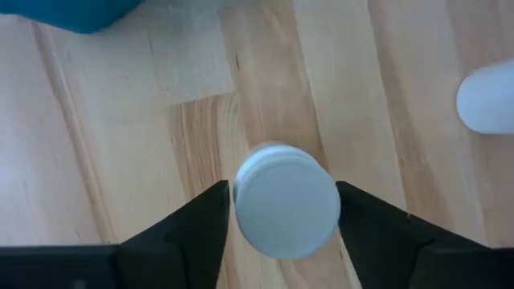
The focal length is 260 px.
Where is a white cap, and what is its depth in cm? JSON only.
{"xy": [286, 195], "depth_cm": 8.7}
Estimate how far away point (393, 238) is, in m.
0.067
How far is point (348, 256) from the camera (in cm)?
16.3
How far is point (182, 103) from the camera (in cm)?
15.2
